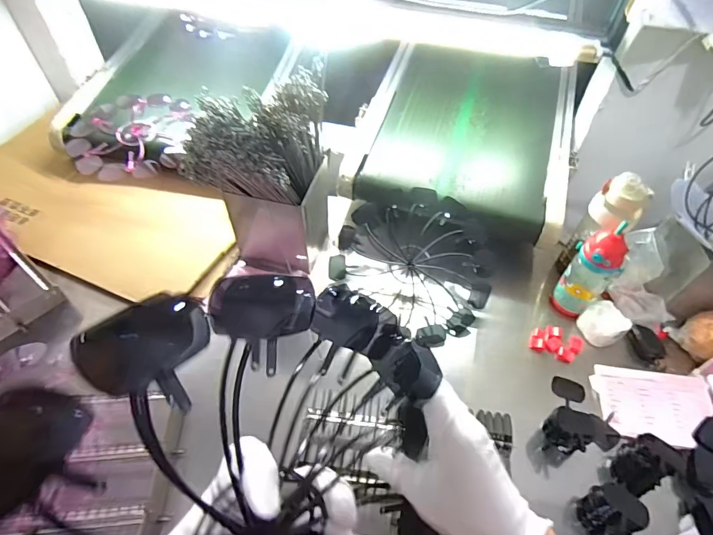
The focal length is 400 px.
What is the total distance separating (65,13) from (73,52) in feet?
0.289

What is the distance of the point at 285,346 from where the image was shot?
0.365 meters

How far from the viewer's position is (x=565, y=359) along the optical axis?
74.9cm

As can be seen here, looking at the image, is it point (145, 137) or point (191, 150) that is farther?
point (145, 137)

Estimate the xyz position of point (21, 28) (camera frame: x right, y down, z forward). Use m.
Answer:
(-0.810, -0.586, 1.026)

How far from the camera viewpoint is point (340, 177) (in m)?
0.884

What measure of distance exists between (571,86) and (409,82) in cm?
42.0

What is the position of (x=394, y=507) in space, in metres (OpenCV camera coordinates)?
(0.034, 0.201, 0.344)

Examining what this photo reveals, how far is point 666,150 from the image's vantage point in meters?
0.851

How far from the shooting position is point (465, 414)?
34.3cm

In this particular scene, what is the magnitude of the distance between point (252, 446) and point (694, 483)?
697 millimetres

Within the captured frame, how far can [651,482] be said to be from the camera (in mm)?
571

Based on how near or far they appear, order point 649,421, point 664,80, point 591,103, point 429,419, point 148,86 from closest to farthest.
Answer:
point 429,419
point 649,421
point 664,80
point 591,103
point 148,86

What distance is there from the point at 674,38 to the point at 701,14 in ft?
0.453

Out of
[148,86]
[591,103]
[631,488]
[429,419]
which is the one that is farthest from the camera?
[148,86]

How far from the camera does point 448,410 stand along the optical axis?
13.15 inches

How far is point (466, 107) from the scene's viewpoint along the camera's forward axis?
0.964 m

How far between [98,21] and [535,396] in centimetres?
140.6

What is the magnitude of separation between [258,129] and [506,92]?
0.702 meters

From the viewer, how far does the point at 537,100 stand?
0.954 meters

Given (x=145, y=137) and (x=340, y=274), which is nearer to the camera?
(x=340, y=274)

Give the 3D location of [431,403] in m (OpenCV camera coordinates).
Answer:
(0.064, 0.113, 0.336)

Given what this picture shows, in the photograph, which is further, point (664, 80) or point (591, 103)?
point (591, 103)
